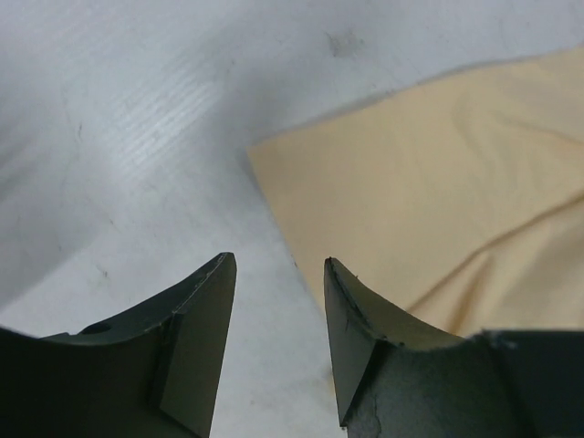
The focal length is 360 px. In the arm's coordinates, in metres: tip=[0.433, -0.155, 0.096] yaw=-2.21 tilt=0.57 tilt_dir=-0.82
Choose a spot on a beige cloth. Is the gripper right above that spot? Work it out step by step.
Beige cloth: at (443, 191)
Where the gripper would land: (269, 212)
Gap right in the picture ≈ 0.111 m
Gap up in the picture ≈ 0.012 m
Picture right, in the arm's axes = (cos(yaw), sin(yaw)) = (cos(-2.21), sin(-2.21)) = (-0.597, -0.803)
Picture up, in the arm's axes = (-sin(yaw), cos(yaw)) = (0.803, -0.597)
Move = gap right · picture right + gap up · picture up = 0.111 · (-0.597, -0.803) + 0.012 · (0.803, -0.597) = (-0.057, -0.096) m
New position = tip + move = (0.433, -0.155) + (-0.057, -0.096) = (0.376, -0.251) m
Distance to move = √((-0.057)² + (-0.096)²) = 0.112 m
Lined up (within 0.02 m)? 0.112 ≥ 0.02, so no
